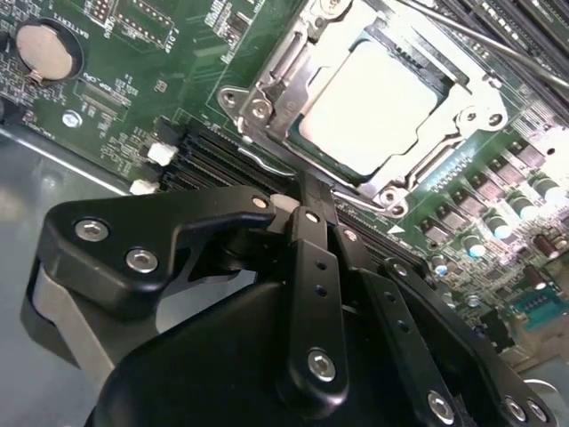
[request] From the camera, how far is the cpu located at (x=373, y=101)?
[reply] I'd say 14cm.
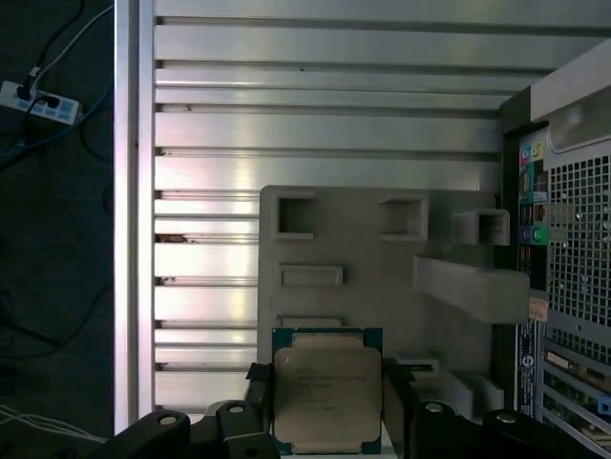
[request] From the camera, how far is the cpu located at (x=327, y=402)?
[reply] I'd say 14cm.
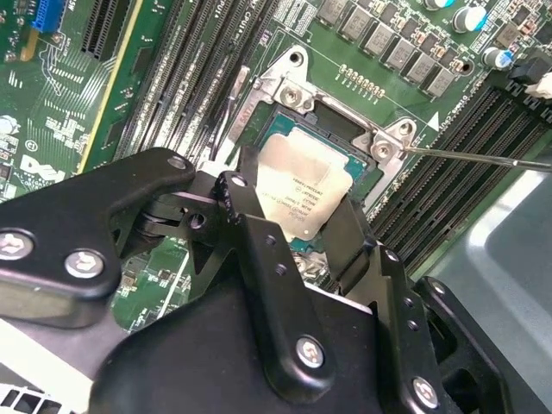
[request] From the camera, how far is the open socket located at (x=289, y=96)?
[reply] I'd say 14cm.
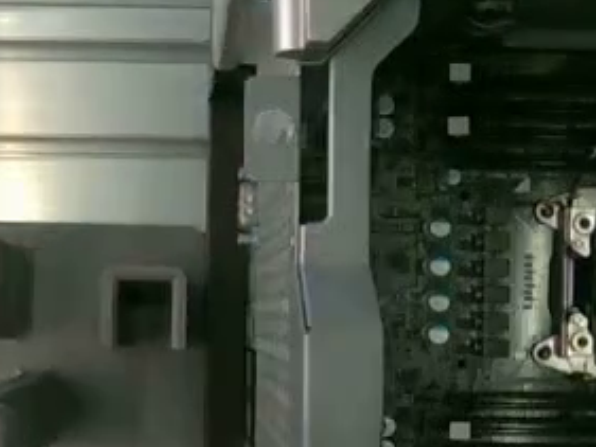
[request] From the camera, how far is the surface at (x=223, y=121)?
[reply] I'd say 33cm.
